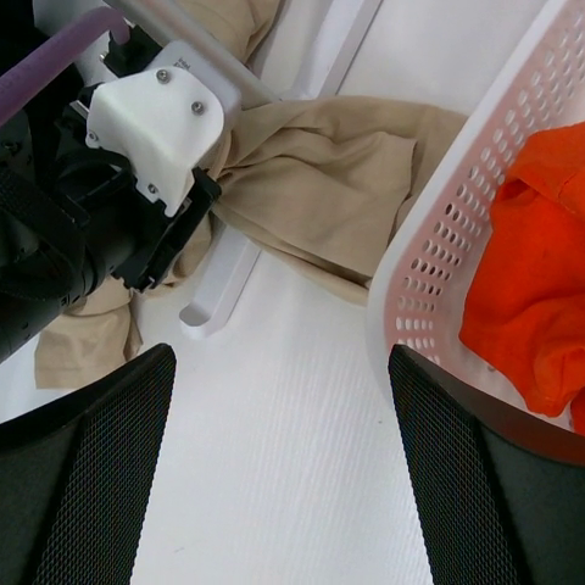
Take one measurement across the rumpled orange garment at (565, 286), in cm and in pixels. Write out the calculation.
True size ≈ 14.3 cm
Opposite edges: (565, 127), (565, 408)
Size in the image = 408 - 127 = 281 px
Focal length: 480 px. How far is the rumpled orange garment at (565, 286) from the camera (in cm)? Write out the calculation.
Depth = focal length × true size / size in the image = 480 × 14.3 / 281 = 24.4 cm
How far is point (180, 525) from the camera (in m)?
0.40
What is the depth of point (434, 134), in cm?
32.7
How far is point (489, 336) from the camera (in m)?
0.27
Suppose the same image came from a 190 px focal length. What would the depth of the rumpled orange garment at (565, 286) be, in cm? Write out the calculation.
Depth = focal length × true size / size in the image = 190 × 14.3 / 281 = 9.7 cm
